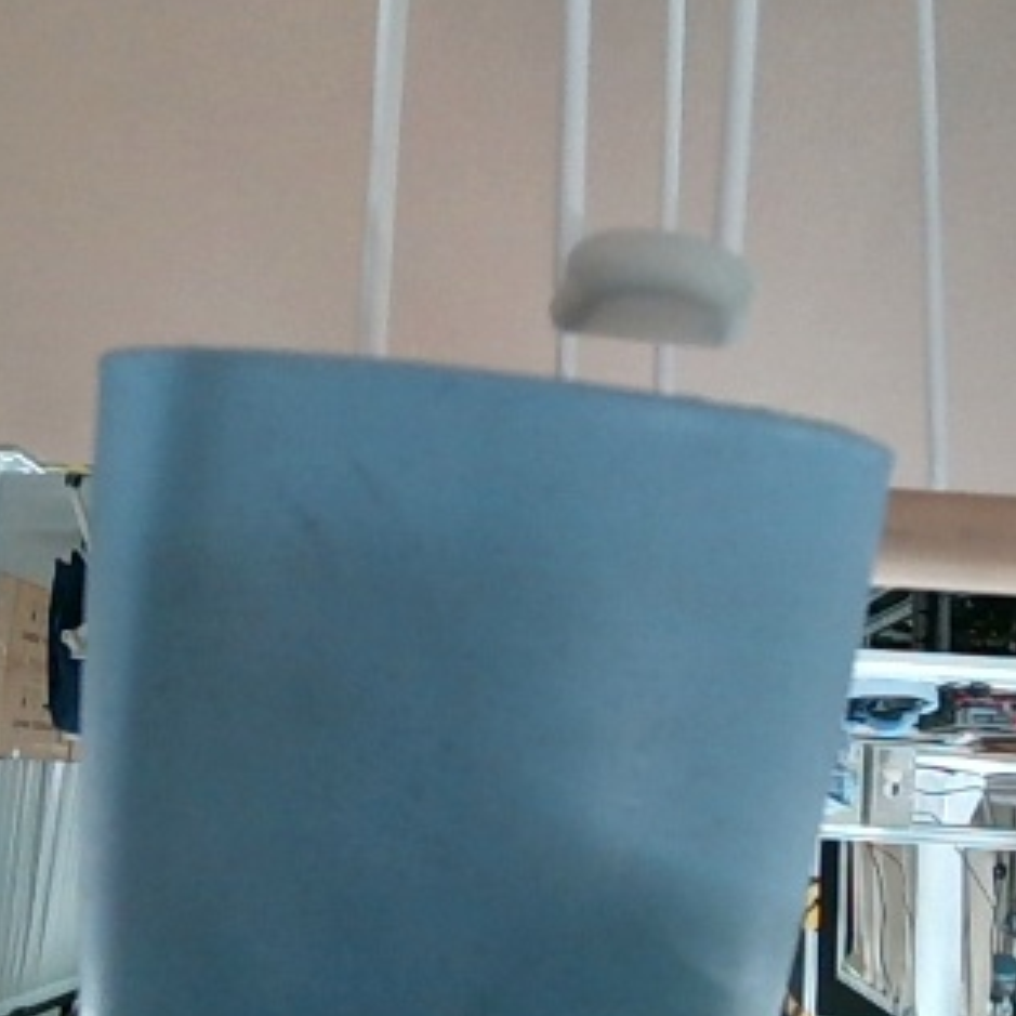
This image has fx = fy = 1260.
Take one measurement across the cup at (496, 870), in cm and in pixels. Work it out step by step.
Actual size ≈ 7.3 cm
Edge pixels: (85, 856), (805, 881)
Size in pixels = √((805 − 85)² + (881 − 856)²) = 720 px
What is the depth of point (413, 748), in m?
0.109
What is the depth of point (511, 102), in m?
0.389
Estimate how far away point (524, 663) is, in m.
0.107
